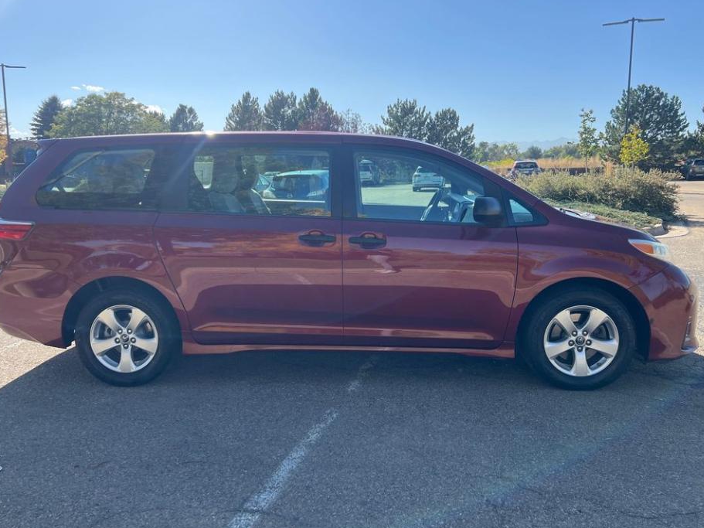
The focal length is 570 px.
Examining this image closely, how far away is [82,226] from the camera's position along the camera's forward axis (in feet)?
13.5

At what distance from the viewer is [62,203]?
13.8 feet

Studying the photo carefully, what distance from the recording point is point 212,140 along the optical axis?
4.27m

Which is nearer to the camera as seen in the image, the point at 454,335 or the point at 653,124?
the point at 454,335

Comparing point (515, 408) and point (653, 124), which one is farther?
point (653, 124)

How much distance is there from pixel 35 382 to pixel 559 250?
157 inches

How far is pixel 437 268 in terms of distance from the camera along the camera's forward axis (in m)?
4.00

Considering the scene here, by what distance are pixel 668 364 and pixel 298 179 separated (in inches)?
132

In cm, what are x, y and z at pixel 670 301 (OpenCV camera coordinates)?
(223, 26, 406)

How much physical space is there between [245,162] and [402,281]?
1.45 metres

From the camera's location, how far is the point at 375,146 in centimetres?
420

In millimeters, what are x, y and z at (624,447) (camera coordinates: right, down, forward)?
(1575, 1062, 3366)

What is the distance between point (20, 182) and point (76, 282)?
2.88 feet

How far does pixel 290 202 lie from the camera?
162 inches

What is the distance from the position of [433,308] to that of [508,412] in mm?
842

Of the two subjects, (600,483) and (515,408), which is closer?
(600,483)

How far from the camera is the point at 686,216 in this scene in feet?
50.5

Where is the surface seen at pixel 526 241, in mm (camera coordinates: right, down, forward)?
(1213, -157, 4005)

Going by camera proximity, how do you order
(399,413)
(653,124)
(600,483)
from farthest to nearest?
(653,124), (399,413), (600,483)

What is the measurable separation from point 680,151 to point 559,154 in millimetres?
25085

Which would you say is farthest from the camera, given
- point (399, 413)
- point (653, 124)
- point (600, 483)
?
point (653, 124)

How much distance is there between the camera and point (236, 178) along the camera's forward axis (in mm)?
4221

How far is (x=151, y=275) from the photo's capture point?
161 inches
